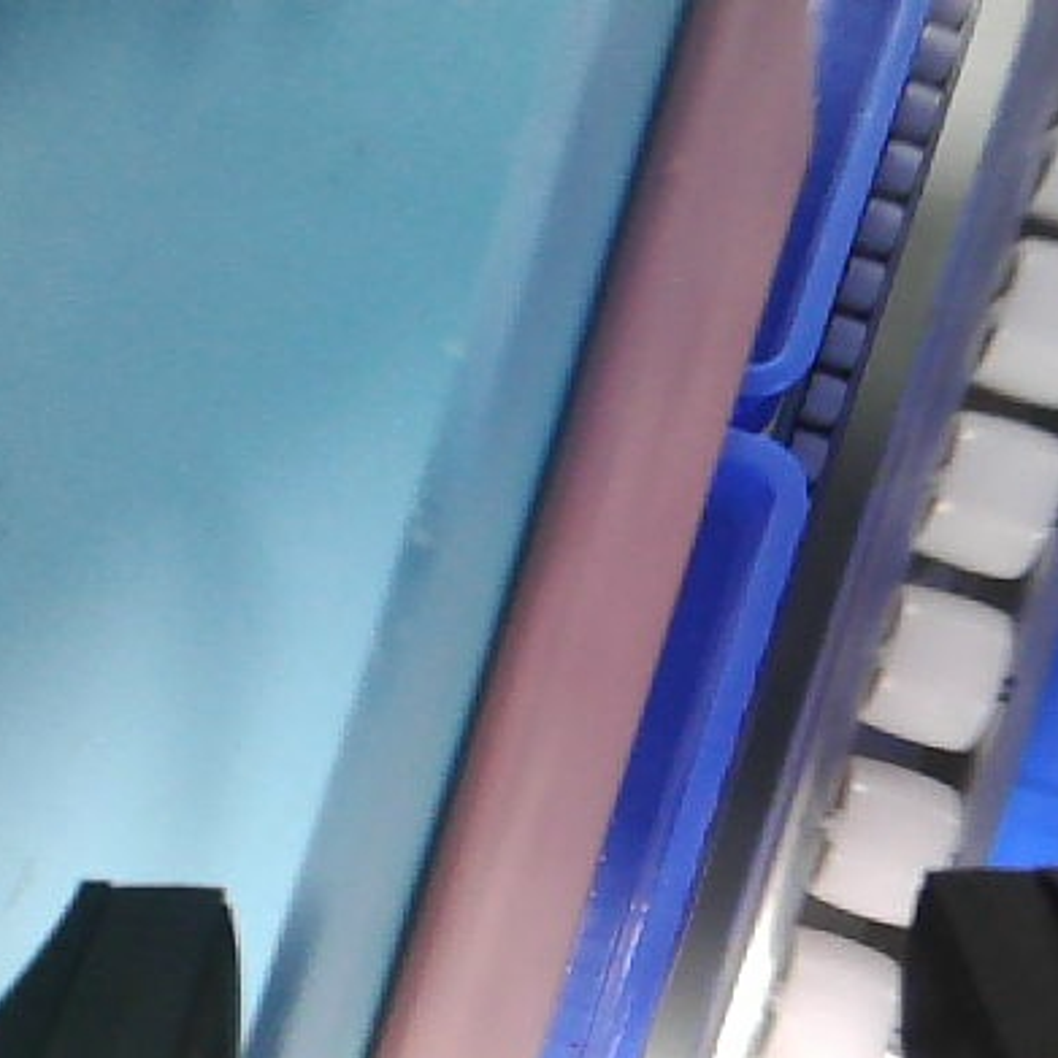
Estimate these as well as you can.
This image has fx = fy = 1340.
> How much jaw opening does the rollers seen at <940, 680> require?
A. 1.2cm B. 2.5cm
B
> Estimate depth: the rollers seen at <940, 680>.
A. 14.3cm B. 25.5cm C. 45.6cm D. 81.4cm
B
